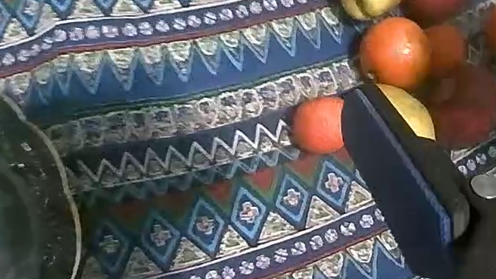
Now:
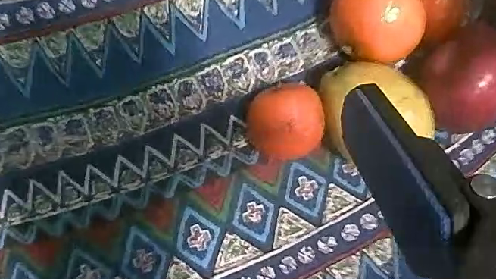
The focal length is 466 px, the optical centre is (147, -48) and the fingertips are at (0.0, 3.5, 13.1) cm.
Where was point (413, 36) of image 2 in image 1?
[422, 69]
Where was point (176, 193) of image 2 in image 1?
[235, 176]
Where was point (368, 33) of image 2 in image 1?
[387, 63]
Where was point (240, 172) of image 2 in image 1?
[284, 165]
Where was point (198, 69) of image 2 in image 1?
[258, 83]
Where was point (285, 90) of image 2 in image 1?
[320, 103]
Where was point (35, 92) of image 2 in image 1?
[134, 87]
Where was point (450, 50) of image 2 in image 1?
[452, 84]
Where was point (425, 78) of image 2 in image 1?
[430, 104]
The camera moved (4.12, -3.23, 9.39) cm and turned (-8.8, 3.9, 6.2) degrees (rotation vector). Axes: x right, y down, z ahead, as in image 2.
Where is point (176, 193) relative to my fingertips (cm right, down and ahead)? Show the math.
Match in image 1: (235, 176)
Lens distortion: significant, but it mostly cancels in the depth
With the camera's turn undone = (235, 176) rotated by (8.8, -3.9, -6.2) degrees = (217, 83)
Shift in y = 83 - 193 = -110 px
Pixels from centre = 83 - (-48) = 131 px
Depth = (focal length * move down - pixels from centre * move ahead) / shift = (466 * (-3.23) - 131 * 9.39) / (-110) = (-1505.18 - 1230.09) / (-110) = -2735.27 / (-110) = 24.9 cm
Right of the camera ~ 1.7 cm
Down from the camera ~ 14.3 cm
From the fingertips = (right, down, depth) - fingertips = (1.7, 14.3, 24.9) - (0.0, 3.5, 13.1) = (1.7, 10.8, 11.8) cm
Would the fingertips close on that exact spot? no
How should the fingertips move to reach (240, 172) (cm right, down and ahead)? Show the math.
Match in image 1: (284, 165)
Lens distortion: significant, but it mostly cancels in the depth
With the camera's turn undone = (284, 165) rotated by (8.8, -3.9, -6.2) degrees = (261, 68)
Shift in y = 68 - 172 = -104 px
Pixels from centre = 68 - (-48) = 116 px
Depth = (focal length * move down - pixels from centre * move ahead) / shift = (466 * (-3.23) - 116 * 9.39) / (-104) = (-1505.18 - 1089.24) / (-104) = -2594.42 / (-104) = 24.9 cm
Right of the camera ~ 5.5 cm
Down from the camera ~ 12.9 cm
From the fingertips = (right, down, depth) - fingertips = (5.5, 12.9, 24.9) - (0.0, 3.5, 13.1) = (5.5, 9.4, 11.8) cm
Would the fingertips close on that exact spot? no
